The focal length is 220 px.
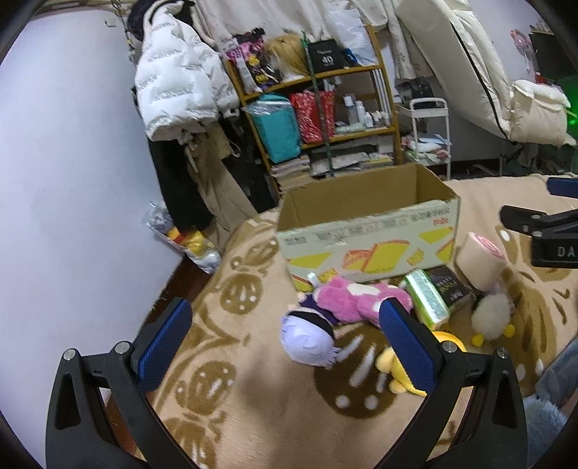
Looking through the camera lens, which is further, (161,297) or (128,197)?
(161,297)

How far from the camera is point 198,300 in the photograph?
1.483 feet

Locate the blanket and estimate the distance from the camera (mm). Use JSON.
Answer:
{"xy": [253, 397], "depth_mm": 221}

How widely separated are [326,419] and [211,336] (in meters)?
0.23

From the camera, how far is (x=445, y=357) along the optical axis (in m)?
0.06

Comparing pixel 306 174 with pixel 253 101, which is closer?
pixel 253 101

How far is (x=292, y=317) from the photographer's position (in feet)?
0.78

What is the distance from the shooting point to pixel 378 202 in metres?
0.38

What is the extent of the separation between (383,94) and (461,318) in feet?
3.86

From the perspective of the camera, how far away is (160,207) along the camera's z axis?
3.224ft

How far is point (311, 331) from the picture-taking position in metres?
0.23

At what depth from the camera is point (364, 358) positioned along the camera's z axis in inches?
8.73

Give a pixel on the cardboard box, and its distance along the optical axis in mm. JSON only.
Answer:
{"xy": [369, 231], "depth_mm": 251}

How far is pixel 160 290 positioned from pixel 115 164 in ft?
2.29

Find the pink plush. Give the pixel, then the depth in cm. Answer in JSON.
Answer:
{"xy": [356, 301], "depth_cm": 23.6}

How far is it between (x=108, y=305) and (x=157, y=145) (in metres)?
0.74

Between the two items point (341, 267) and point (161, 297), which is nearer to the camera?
point (341, 267)

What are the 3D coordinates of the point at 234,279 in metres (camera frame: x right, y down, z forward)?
(-0.099, 0.086, 0.419)

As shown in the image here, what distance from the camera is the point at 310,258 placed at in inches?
11.23

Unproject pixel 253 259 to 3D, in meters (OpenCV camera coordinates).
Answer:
(-0.068, 0.051, 0.454)
